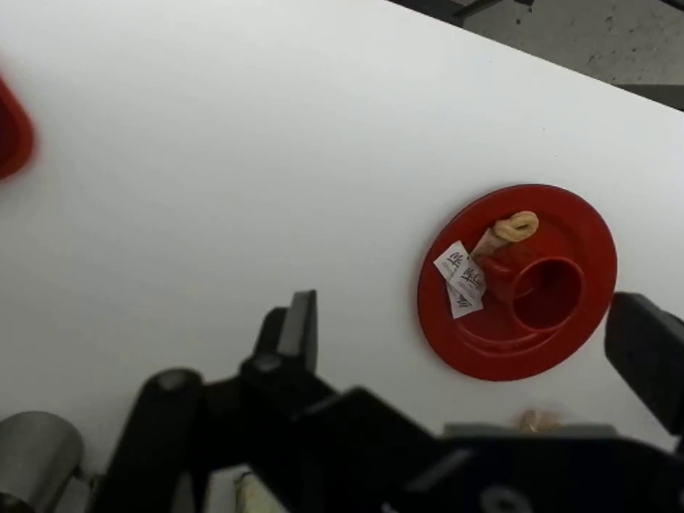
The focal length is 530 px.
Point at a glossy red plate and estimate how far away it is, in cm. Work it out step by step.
Location: (502, 364)
Opposite edges: (445, 362), (587, 202)
Size in the image = √((587 − 445)² + (362 − 202)²) = 214 px
Actual size ≈ 26.0 cm
Distance = focal length × actual size ÷ size in the image = 530 × 26.0 ÷ 214 = 64.4 cm
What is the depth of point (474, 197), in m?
0.615
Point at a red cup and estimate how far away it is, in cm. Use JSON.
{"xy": [548, 295], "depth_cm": 65.8}
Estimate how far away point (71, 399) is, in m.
0.613
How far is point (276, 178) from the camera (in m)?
0.575
